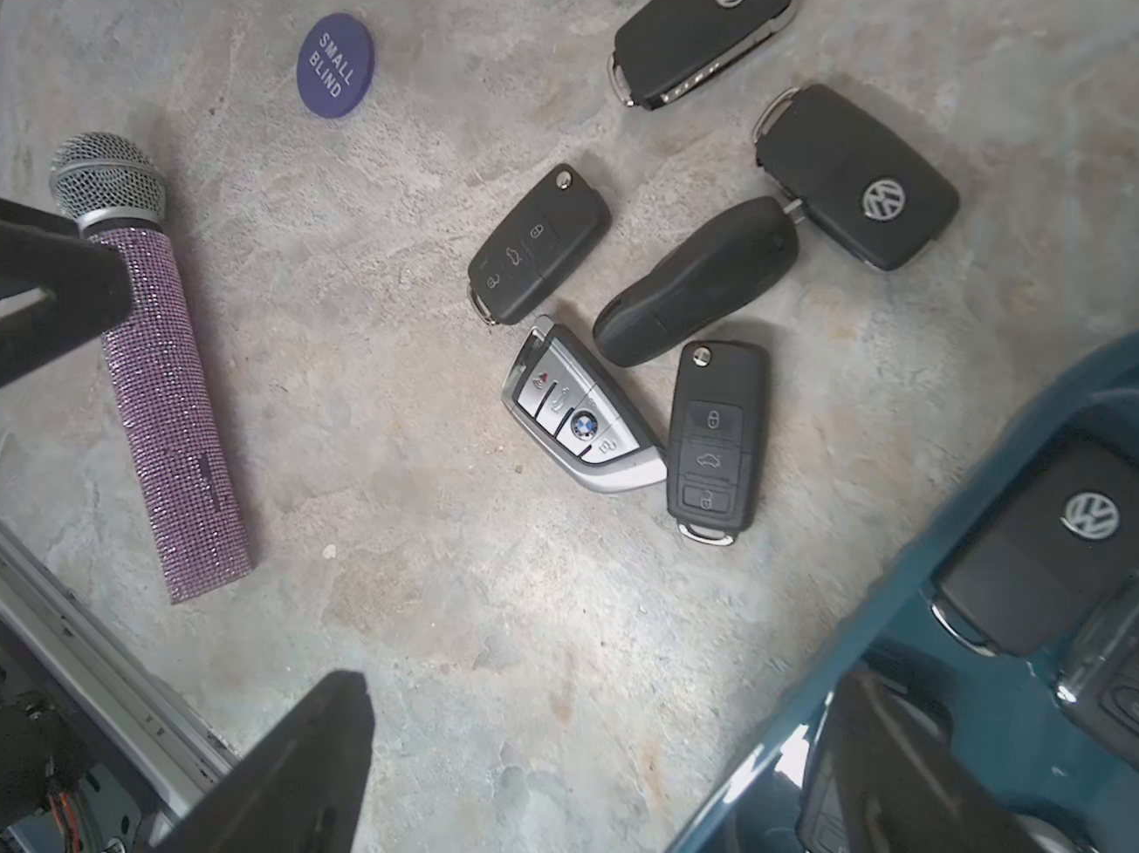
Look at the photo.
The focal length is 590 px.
- If paper is unrolled rightward across the image from beyond both, which of the purple round disc or the black flip key at x=719, y=407 vanishes under it second?
- The black flip key.
- Sweeping across the image from its left edge, which of the purple round disc or the smooth black car key at x=737, y=255 would the gripper draw level with first?
- The purple round disc.
- Suppose a depth sensor's output is colored so far things are bright and near things are dark. Which of the smooth black car key at x=737, y=255 or the purple round disc shows up darker?
- The smooth black car key.
- Dragging both straight at the camera, does the black flip key at x=719, y=407 reach it before the purple round disc?
- Yes.
